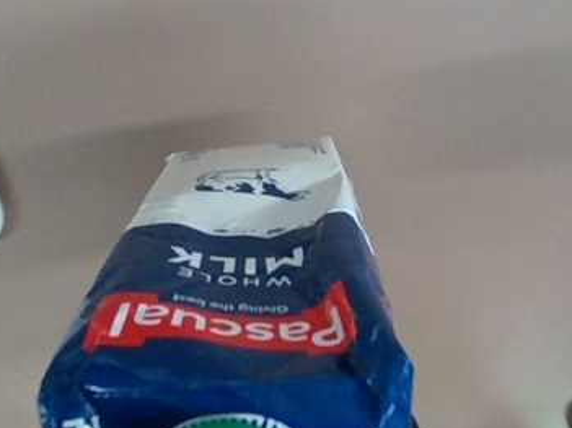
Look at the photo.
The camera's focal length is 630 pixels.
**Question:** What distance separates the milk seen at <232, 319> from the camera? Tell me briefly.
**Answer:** In this image, the depth of the milk seen at <232, 319> is roughly 0.135 m.

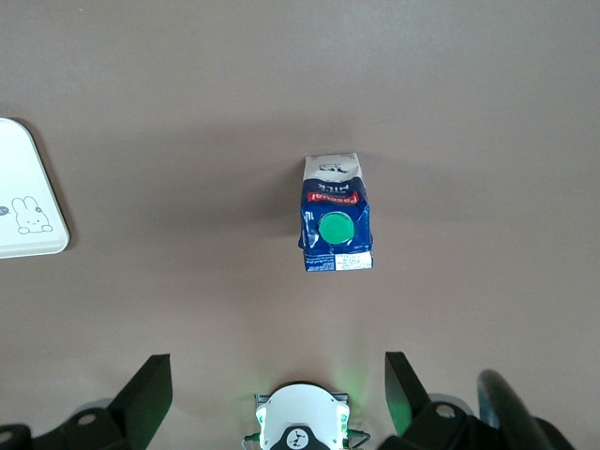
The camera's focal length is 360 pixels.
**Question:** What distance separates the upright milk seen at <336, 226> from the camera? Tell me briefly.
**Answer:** In this image, the depth of the upright milk seen at <336, 226> is roughly 0.366 m.

